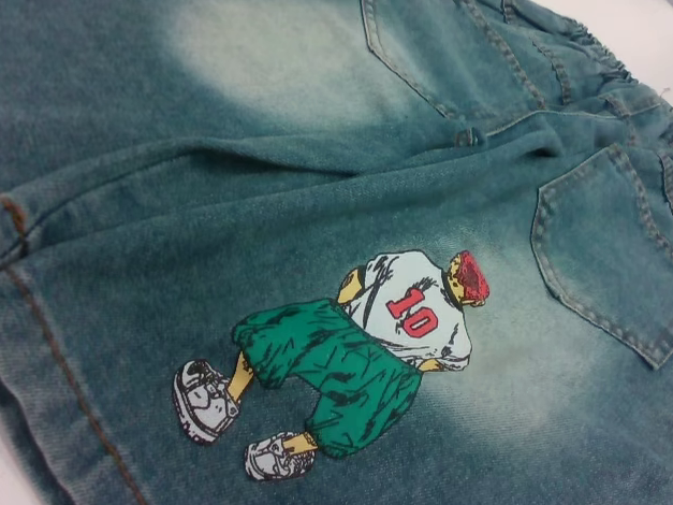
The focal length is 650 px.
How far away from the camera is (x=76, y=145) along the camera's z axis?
0.237m

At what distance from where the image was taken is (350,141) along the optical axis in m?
0.304

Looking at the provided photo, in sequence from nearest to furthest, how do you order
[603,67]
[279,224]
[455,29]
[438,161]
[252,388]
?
[252,388] → [279,224] → [438,161] → [455,29] → [603,67]

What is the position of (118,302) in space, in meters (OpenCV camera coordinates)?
(-0.067, 0.015, 0.201)

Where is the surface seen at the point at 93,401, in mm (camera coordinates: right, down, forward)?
(-68, 42, 185)

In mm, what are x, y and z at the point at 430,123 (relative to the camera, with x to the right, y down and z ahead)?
(51, -70, 355)

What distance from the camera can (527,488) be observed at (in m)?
0.249

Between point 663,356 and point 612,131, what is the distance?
0.156m

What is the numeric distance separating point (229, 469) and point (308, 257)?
90 millimetres

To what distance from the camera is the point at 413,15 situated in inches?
16.56

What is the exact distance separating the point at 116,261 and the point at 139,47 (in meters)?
0.122

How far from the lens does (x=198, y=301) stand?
0.717ft

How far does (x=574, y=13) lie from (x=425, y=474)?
1.647 ft

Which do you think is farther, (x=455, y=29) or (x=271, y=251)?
(x=455, y=29)

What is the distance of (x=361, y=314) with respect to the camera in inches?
10.12

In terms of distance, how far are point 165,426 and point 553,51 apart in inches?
16.11

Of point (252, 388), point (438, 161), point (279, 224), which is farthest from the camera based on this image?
point (438, 161)

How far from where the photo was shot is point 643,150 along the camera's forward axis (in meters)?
0.442

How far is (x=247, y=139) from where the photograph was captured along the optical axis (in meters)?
0.267

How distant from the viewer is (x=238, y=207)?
0.228m

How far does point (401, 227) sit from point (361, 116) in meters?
0.073

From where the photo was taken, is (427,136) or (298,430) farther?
(427,136)
